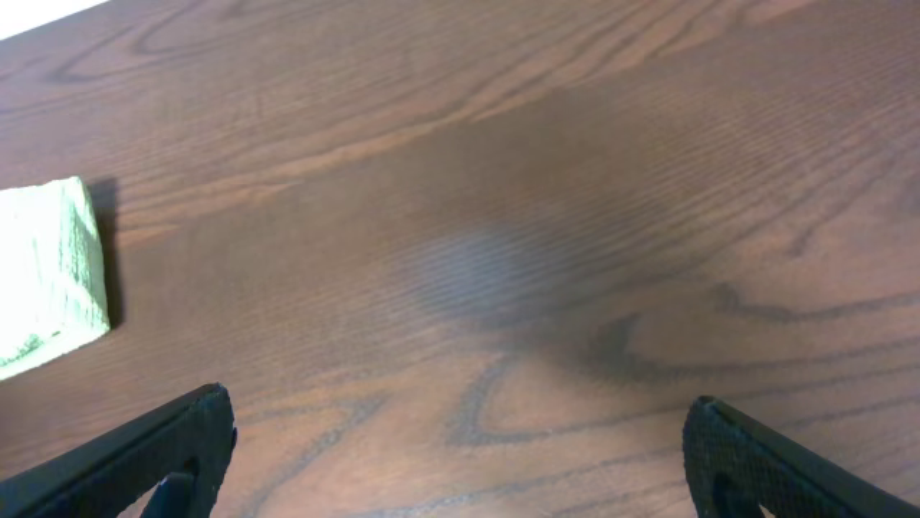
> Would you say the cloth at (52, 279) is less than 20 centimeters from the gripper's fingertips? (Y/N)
N
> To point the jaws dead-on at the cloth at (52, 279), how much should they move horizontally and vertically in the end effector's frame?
left by 28.4 centimeters / down by 7.7 centimeters
